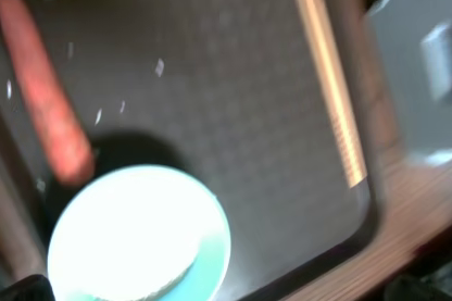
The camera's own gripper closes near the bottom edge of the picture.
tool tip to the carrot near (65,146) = 6.9 inches.
